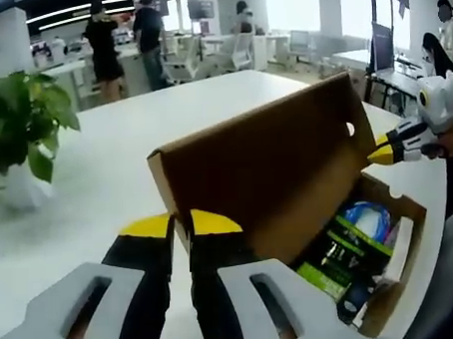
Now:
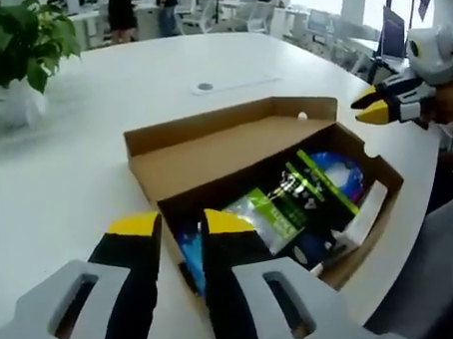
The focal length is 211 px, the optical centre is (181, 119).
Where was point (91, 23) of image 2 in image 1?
[77, 74]
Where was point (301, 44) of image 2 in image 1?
[287, 67]
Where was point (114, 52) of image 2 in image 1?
[109, 112]
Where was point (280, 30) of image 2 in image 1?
[264, 57]
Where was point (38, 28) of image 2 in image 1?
[30, 100]
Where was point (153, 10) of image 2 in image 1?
[138, 56]
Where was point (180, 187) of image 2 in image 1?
hidden
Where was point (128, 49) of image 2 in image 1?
[123, 108]
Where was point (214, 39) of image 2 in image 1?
[209, 86]
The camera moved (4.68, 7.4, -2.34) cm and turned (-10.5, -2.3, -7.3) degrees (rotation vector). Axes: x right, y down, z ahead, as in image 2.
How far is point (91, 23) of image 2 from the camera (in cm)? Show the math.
In image 1: (77, 74)
Lens distortion: too large to triangulate
Estimated depth ~ 279.3 cm
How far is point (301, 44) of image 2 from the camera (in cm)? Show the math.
In image 1: (287, 67)
Lens distortion: too large to triangulate
Estimated depth ~ 393.4 cm
